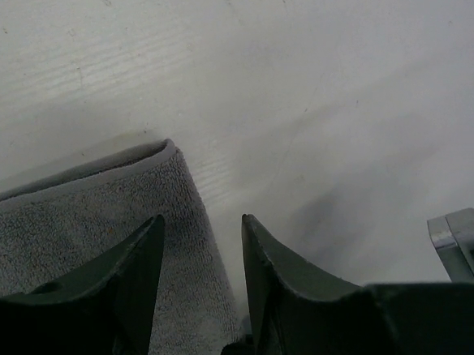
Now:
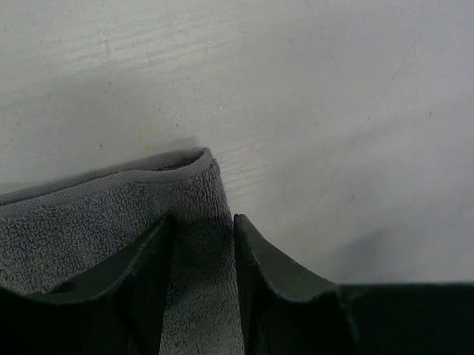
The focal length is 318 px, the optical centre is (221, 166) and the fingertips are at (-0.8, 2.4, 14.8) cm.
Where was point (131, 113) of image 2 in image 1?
[105, 125]
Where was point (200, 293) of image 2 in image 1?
[180, 269]
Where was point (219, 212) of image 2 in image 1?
[188, 191]
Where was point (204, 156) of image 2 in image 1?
[168, 146]
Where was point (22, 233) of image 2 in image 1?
[18, 226]
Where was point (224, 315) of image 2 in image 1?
[201, 282]
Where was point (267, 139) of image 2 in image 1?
[222, 135]
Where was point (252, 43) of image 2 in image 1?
[199, 58]
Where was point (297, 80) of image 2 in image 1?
[241, 85]
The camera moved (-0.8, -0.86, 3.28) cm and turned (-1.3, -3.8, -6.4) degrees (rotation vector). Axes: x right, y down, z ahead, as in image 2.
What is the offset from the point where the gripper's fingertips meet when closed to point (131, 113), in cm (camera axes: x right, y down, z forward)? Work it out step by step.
In image 1: (105, 125)
Lens distortion: small
Without the rotation = (105, 125) rotated by (1.3, 3.8, 6.4) degrees = (134, 107)
Disparity in y = 107 − 113 = -6 px, too small to triangulate
Depth ≈ 14.2 cm
Right of the camera = (x − centre x) × depth / focal length = (131 − 221) × 14.2 / 318 = -4.0 cm
Down from the camera = (y − centre y) × depth / focal length = (113 − 166) × 14.2 / 318 = -2.4 cm
Offset = (right, down, depth) − fingertips = (-4.0, -2.4, 14.2) − (-0.8, 2.4, 14.8) = (-3.2, -4.8, -0.6) cm
Is that point where the fingertips would close? no
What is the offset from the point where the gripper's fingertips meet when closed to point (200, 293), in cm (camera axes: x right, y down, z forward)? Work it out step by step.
In image 1: (180, 269)
Lens distortion: small
Without the rotation = (180, 269) rotated by (1.3, 3.8, 6.4) degrees = (191, 256)
Disparity in y = 256 − 293 = -37 px
Pixels from centre = 256 − 166 = 90 px
Depth = (focal length × move down − pixels from centre × move ahead) / disparity = (318 × (-0.86) − 90 × 3.28) / (-37) = (-273.48 − 295.2) / (-37) = -568.68 / (-37) = 15.4 cm
Right of the camera = (x − centre x) × depth / focal length = (200 − 221) × 15.4 / 318 = -1.0 cm
Down from the camera = (y − centre y) × depth / focal length = (293 − 166) × 15.4 / 318 = 6.2 cm
Offset = (right, down, depth) − fingertips = (-1.0, 6.2, 15.4) − (-0.8, 2.4, 14.8) = (-0.2, 3.8, 0.6) cm
Is that point where the fingertips would close? no
